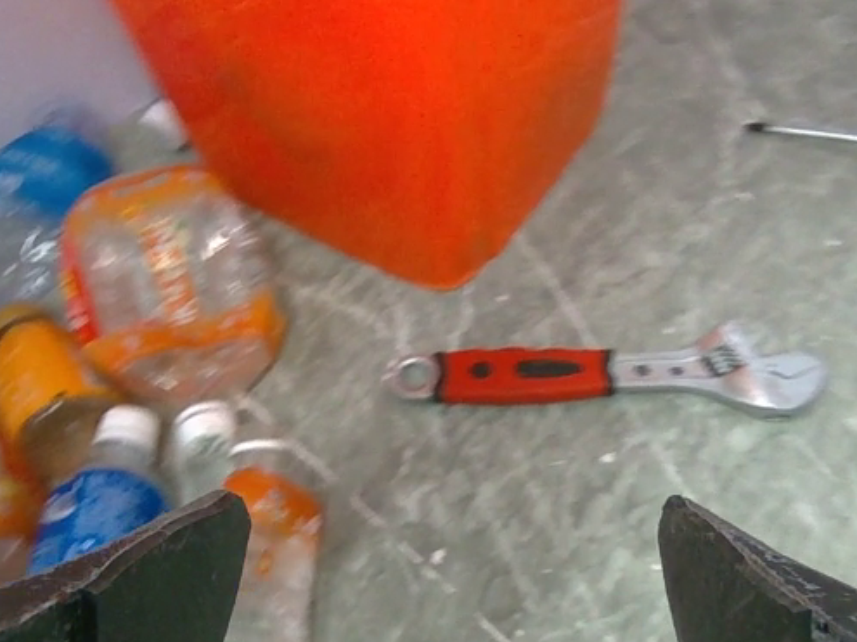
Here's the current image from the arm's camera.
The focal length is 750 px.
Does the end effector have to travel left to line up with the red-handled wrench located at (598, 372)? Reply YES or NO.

NO

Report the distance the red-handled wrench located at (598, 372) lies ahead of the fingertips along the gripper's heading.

Estimated 0.221 metres.

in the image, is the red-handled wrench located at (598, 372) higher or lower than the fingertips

In the image, the red-handled wrench located at (598, 372) appears higher than the fingertips.

